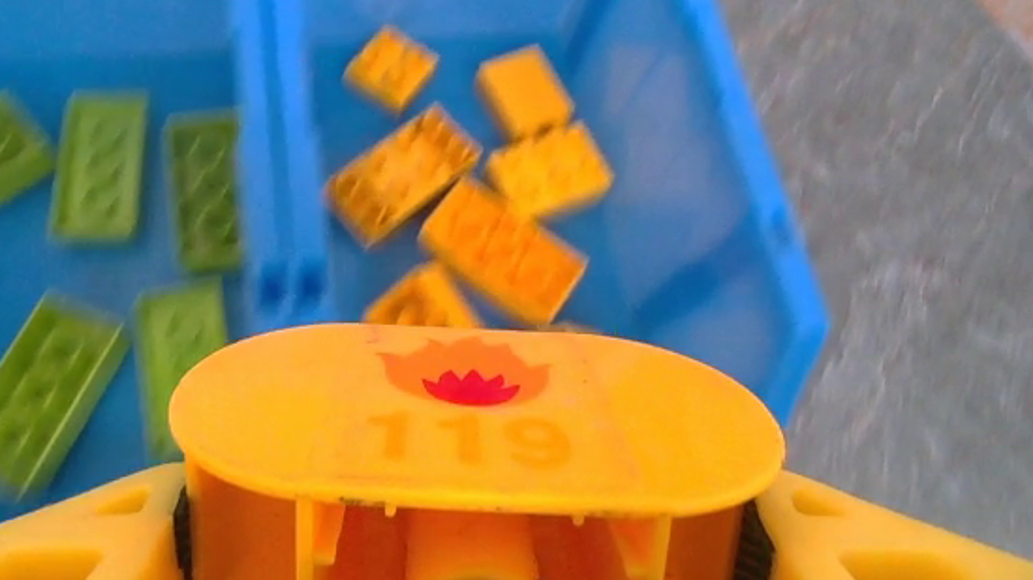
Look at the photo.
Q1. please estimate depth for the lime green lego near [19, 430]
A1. 10.1 inches

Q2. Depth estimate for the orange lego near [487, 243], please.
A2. 12.0 inches

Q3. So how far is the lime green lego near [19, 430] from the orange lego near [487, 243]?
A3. 7.3 inches

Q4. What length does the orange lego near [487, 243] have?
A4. 2.6 inches

